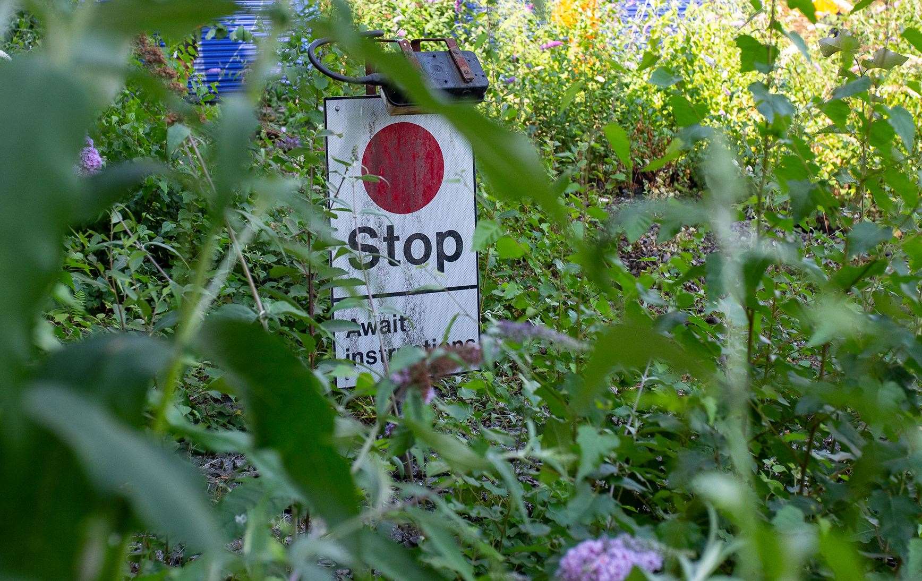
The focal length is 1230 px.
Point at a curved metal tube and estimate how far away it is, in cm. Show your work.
Pixel: (338, 76)
Endpoints: (307, 52), (384, 77)
Size in the image = √((384 − 307)² + (77 − 52)²) = 81 px
Actual size ≈ 21.8 cm
Depth = focal length × actual size ÷ size in the image = 1230 × 21.8 ÷ 81 = 331.0 cm
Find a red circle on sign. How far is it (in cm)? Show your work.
Pixel: (403, 168)
Endpoints: (402, 213), (404, 122)
Size in the image = √((404 − 402)² + (213 − 122)²) = 91 px
Actual size ≈ 26.5 cm
Depth = focal length × actual size ÷ size in the image = 1230 × 26.5 ÷ 91 = 358.2 cm
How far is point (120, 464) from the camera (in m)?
1.484
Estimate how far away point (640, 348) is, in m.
1.615
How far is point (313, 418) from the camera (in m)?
1.649
